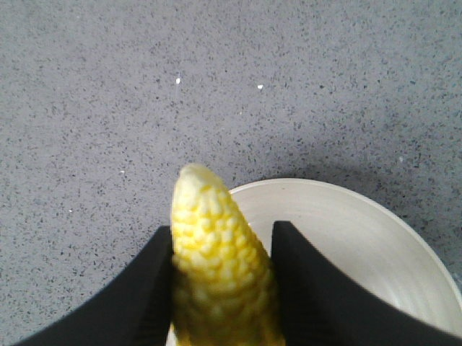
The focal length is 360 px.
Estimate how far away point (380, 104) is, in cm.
26.8
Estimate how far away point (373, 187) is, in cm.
25.1
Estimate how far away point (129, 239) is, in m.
0.291
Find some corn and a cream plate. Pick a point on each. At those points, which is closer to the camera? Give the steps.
Corn: pixel (225, 288), depth ≈ 10.0 cm
Cream plate: pixel (364, 239), depth ≈ 23.0 cm
Comparison: 10.0 < 23.0
Closer: corn
